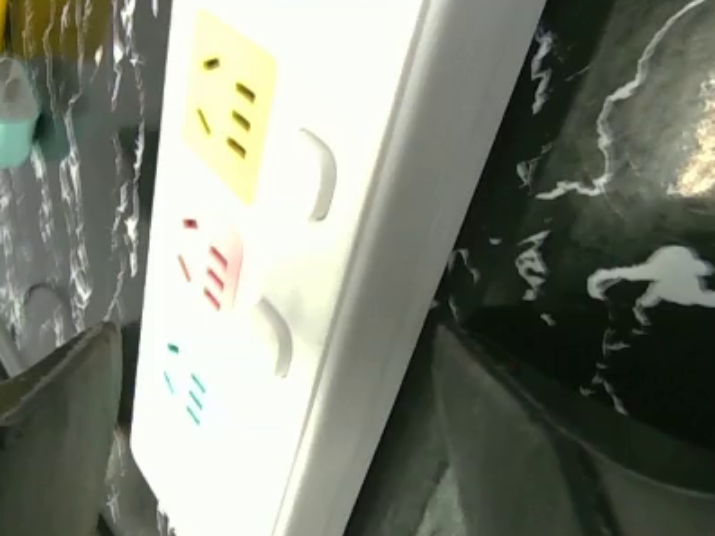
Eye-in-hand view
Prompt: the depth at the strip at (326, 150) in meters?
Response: 0.127

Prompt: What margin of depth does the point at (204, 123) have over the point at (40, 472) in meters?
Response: 0.059

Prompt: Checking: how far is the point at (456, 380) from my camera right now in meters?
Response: 0.139

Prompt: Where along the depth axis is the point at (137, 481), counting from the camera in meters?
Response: 0.342

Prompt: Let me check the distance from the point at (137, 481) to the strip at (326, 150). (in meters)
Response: 0.270

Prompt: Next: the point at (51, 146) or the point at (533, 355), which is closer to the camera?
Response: point at (533, 355)

